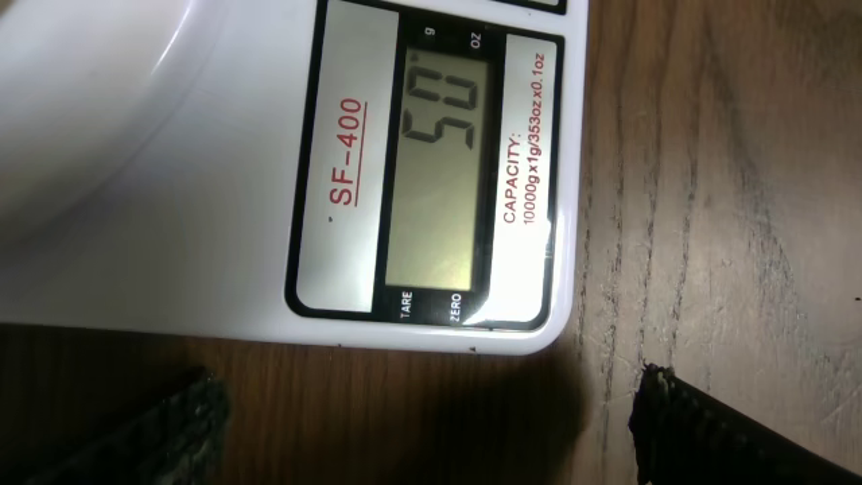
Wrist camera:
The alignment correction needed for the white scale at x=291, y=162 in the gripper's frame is 2.9 cm left and 4.8 cm up.
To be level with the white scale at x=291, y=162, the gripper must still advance 1.7 cm.
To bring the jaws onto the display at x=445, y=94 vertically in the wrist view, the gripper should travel 5.9 cm up.
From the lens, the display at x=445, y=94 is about 9.7 cm away.
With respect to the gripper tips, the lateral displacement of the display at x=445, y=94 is 0.3 cm right.
